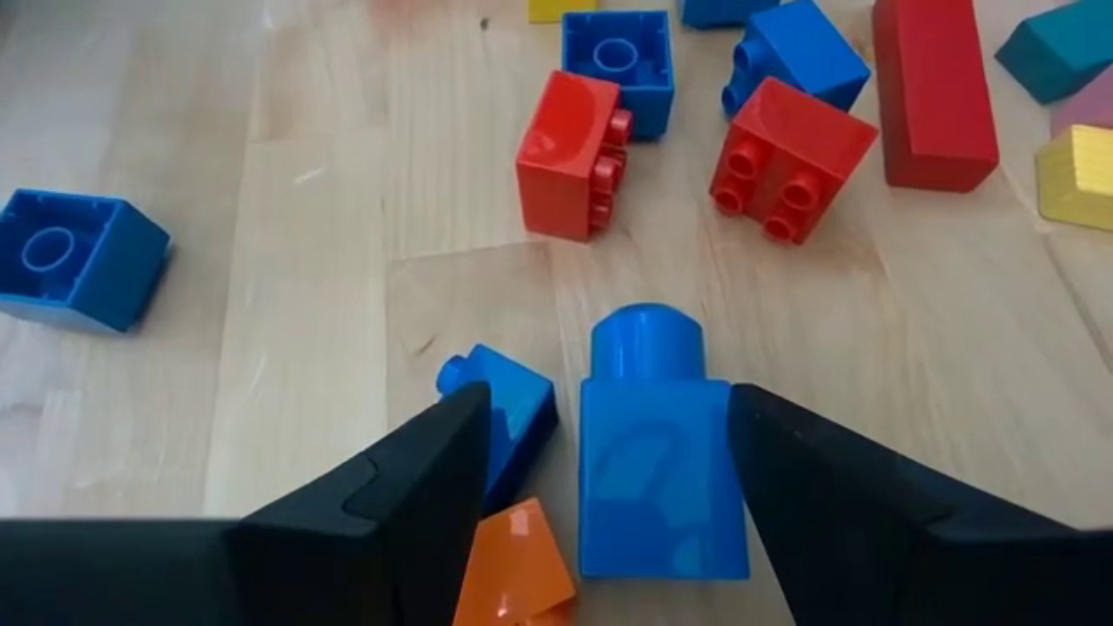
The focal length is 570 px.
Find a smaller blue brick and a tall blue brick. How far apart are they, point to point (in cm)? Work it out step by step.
Smaller blue brick: at (505, 409), depth ≈ 11.4 cm
Tall blue brick: at (658, 442), depth ≈ 11.1 cm
Gap in the image plane ≈ 3.1 cm
Depth gap = 11.4 - 11.1 = 0.3 cm
Straight-line distance = √(gap in the image plane² + depth gap²) = √(3.1² + 0.3²) = 3.1 cm
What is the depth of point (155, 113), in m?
0.190
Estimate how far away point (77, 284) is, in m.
0.139
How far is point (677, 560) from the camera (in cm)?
10.2
